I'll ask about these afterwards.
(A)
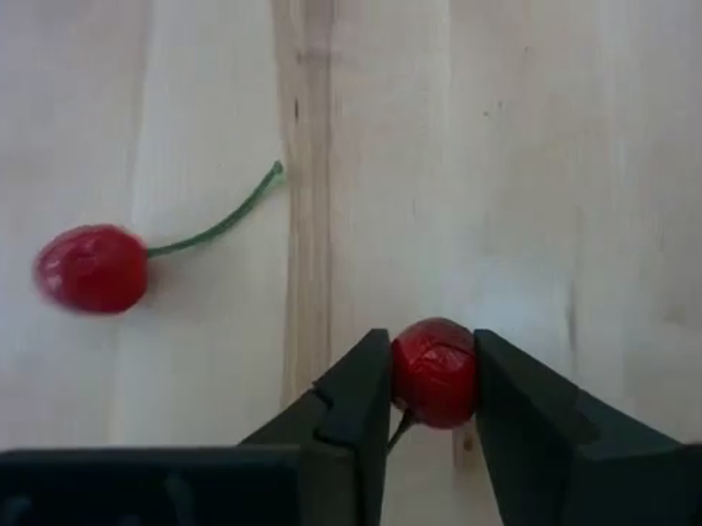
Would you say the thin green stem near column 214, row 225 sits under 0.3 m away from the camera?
Yes
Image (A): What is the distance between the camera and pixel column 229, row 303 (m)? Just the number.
0.129
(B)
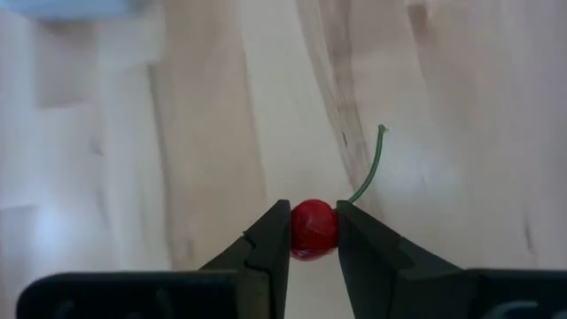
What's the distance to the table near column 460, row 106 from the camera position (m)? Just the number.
0.141
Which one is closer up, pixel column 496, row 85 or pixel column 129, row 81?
pixel column 496, row 85
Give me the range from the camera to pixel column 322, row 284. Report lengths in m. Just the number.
0.142
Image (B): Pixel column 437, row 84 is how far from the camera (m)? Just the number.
0.144
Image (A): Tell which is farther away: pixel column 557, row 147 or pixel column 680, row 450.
pixel column 557, row 147
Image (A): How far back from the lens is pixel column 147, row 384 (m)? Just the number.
0.127
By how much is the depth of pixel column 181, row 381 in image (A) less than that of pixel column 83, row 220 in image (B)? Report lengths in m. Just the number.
0.035
